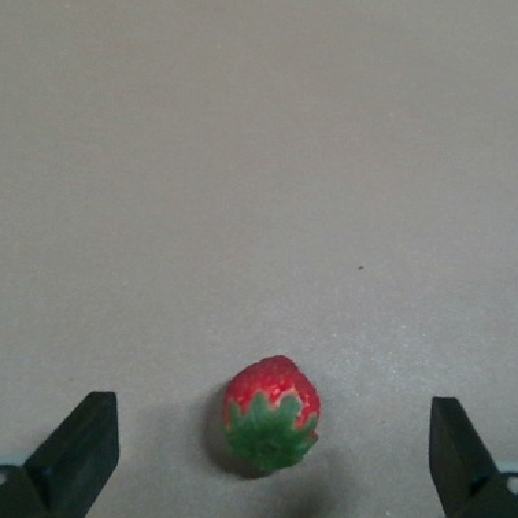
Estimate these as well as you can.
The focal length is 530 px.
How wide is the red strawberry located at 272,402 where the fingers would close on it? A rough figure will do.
~3 cm

